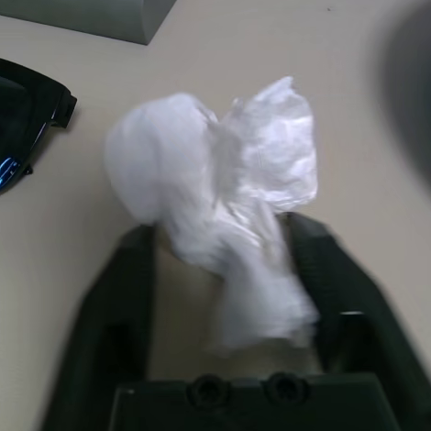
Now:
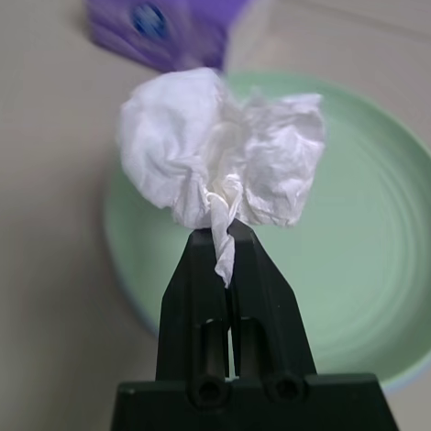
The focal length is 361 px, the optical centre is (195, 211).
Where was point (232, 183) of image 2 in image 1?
moved
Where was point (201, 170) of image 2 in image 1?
moved
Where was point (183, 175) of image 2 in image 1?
moved
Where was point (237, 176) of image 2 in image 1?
moved
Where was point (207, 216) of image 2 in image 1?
moved
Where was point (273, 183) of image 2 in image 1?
moved
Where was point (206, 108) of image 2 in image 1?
moved
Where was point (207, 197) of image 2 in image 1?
moved
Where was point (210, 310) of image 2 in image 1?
on the gripper
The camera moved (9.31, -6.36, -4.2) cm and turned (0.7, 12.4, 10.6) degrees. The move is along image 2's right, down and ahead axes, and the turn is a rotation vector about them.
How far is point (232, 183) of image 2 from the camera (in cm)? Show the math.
Match in image 1: it moved, so can't triangulate
Estimated depth ≈ 12.0 cm
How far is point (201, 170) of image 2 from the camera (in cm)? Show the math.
Match in image 1: it moved, so can't triangulate
Estimated depth ≈ 11.7 cm
